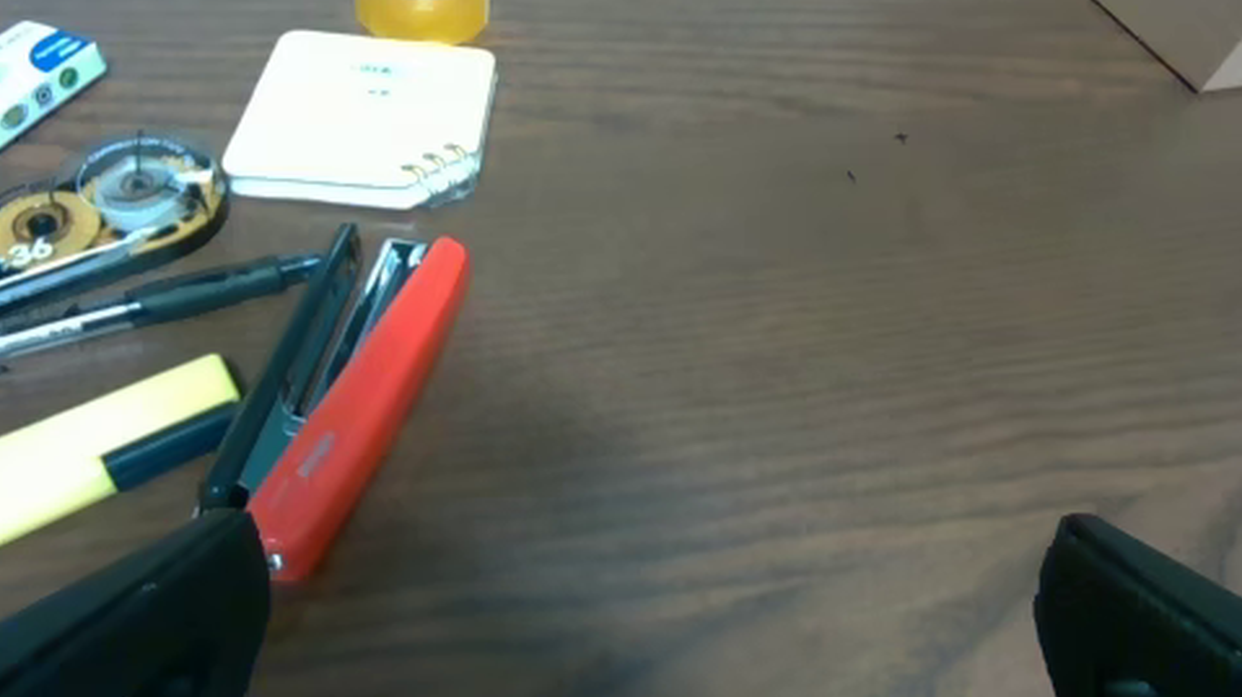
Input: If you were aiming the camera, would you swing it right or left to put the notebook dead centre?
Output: Left.
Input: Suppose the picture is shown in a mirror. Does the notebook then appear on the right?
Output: Yes.
